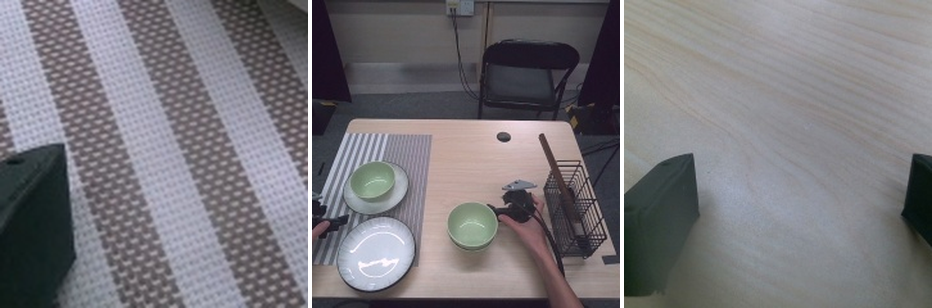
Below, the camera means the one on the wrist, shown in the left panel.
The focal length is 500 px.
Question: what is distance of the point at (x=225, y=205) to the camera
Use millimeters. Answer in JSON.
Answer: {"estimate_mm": 109}

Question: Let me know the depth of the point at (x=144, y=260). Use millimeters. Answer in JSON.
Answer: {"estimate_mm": 105}

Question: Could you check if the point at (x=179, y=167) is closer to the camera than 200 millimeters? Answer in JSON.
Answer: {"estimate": true}

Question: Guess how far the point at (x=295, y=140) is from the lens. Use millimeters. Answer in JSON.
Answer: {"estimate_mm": 114}

